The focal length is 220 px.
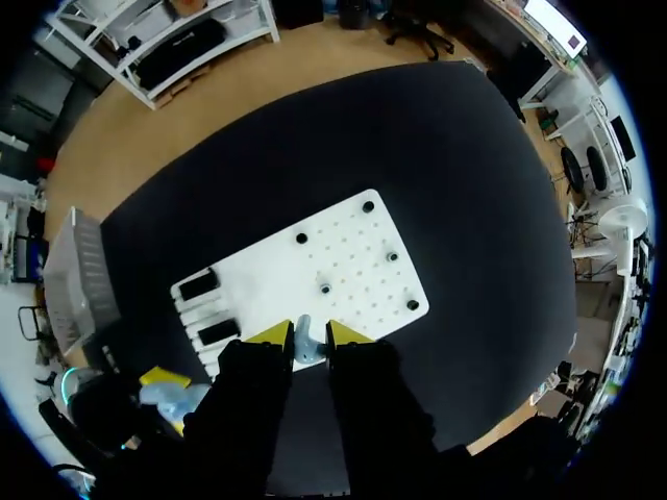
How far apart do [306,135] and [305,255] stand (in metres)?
0.15

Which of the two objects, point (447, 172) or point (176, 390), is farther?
point (447, 172)

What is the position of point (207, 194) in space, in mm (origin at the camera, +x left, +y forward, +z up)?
(149, 265, 66)

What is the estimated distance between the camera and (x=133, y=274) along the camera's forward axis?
26.5 cm

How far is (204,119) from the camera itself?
1122 mm

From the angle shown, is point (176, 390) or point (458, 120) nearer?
point (176, 390)

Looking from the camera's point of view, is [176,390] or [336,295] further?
[336,295]

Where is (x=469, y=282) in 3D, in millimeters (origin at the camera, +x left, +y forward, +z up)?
(-190, 229, -50)

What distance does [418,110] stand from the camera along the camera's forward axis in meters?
0.25

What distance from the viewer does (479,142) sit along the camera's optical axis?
0.798ft

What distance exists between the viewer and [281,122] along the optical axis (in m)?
0.27

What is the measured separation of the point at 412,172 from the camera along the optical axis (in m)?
0.25

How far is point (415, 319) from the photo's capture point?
228 millimetres

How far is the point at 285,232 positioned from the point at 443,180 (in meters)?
0.21

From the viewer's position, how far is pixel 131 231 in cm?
27.2

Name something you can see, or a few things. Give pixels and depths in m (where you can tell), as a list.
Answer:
- small pale earbud (305, 343)
- white board (361, 244): 0.240 m

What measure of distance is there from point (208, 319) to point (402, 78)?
453 millimetres

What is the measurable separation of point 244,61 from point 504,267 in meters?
1.85
